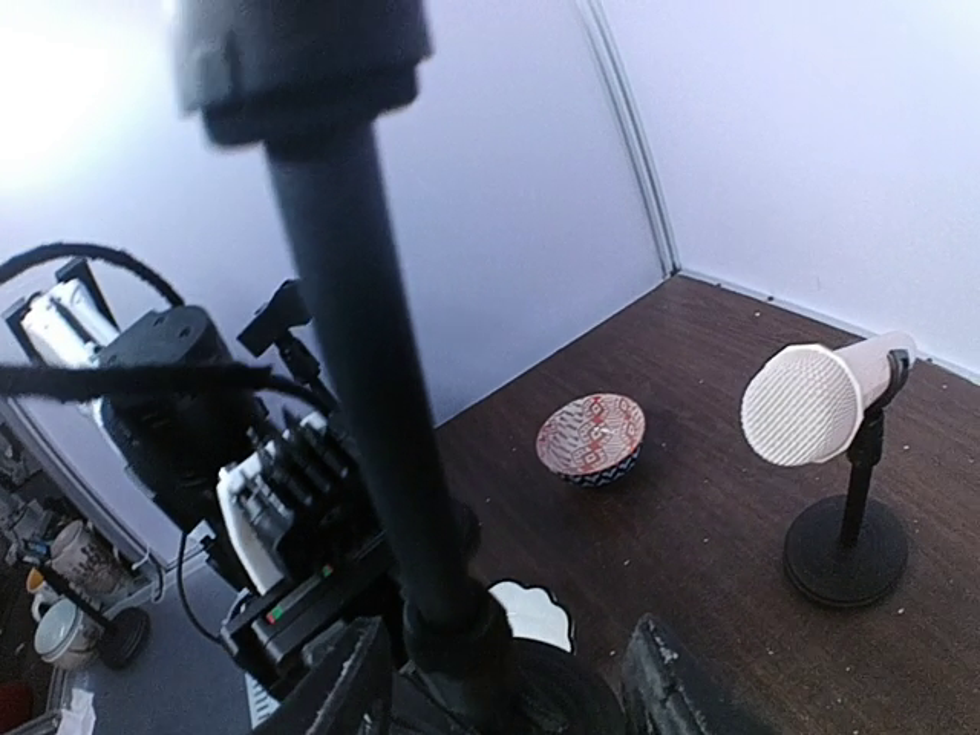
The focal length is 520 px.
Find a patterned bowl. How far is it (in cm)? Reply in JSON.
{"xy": [590, 443], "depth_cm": 57.7}
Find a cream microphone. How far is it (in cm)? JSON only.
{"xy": [804, 405], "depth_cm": 17.0}
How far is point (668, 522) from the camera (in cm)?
46.4
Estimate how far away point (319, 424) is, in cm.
11.8
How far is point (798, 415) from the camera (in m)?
0.17
